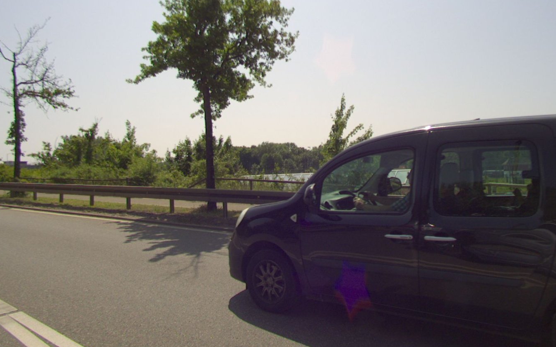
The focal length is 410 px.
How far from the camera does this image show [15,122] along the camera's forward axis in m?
18.8

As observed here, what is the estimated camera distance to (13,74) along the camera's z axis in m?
18.9

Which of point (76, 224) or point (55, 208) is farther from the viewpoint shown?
point (55, 208)

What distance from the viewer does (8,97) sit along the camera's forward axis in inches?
715

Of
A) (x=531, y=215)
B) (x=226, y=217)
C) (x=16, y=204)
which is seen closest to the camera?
(x=531, y=215)

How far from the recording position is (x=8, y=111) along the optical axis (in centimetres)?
1873

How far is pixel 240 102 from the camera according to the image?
14.0 metres

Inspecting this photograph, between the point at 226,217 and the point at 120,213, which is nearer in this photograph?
the point at 226,217

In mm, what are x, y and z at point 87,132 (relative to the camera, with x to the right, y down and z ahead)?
(-12349, -2641, 27326)

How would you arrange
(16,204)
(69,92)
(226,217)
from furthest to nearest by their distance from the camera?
(69,92) → (16,204) → (226,217)

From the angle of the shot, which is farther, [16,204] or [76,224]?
[16,204]

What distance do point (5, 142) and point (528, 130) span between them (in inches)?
832

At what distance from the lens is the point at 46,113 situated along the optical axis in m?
19.9

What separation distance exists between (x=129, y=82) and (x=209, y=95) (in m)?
3.13

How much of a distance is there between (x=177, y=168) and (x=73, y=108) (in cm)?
574

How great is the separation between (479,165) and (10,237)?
937cm

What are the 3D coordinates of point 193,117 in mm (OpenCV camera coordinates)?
(-2739, -1775, 13465)

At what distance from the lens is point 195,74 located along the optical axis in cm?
1206

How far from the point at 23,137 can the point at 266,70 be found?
43.0 feet

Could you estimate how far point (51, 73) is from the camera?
19.7 m

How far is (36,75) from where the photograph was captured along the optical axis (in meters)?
19.6

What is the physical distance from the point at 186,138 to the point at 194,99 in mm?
10462

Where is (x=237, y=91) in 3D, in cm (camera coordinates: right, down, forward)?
(-129, -258, 1326)
